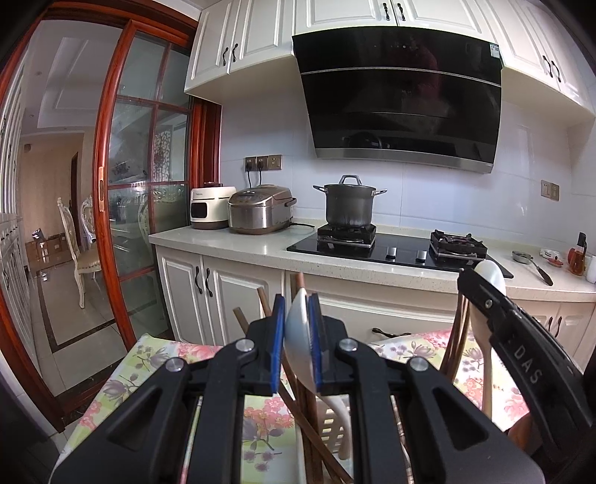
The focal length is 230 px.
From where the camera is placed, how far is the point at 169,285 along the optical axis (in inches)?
41.84

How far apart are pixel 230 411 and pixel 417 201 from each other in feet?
3.948

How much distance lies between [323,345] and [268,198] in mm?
958

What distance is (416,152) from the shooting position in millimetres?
892

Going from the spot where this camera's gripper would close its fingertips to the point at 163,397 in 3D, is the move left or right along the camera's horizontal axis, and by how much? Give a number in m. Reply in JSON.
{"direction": "left", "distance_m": 0.039}

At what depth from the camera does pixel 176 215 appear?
4.510 ft

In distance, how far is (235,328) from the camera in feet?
3.047

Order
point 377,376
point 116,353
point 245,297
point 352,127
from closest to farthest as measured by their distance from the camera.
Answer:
point 377,376, point 245,297, point 352,127, point 116,353

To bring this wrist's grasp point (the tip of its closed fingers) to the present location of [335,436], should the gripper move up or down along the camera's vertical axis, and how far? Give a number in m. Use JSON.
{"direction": "down", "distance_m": 0.157}

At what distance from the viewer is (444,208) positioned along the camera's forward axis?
985 millimetres

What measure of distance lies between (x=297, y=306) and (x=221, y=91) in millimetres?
1456

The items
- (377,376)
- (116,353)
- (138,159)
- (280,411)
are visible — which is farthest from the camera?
(116,353)

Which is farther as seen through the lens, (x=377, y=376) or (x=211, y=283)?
(x=211, y=283)

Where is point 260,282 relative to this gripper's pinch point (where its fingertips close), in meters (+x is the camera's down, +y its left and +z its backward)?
(0.098, 0.127, -0.671)

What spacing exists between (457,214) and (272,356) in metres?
1.231

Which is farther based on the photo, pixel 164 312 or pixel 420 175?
pixel 164 312

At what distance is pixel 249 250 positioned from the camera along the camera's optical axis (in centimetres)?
79.5

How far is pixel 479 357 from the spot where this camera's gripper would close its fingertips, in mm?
488

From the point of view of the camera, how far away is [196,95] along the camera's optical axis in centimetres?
112.3

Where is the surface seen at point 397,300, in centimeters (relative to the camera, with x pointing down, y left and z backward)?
(16.2, -29.5, -61.7)

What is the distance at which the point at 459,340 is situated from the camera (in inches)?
6.09

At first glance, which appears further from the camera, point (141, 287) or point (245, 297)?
point (141, 287)

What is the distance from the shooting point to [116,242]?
968mm

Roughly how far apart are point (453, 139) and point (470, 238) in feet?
1.448

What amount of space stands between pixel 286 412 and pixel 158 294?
4.459 feet

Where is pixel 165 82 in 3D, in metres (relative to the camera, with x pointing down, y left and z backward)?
(-1.031, 0.835, -1.007)

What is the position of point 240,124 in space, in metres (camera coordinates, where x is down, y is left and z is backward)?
(-0.791, 0.370, -1.337)
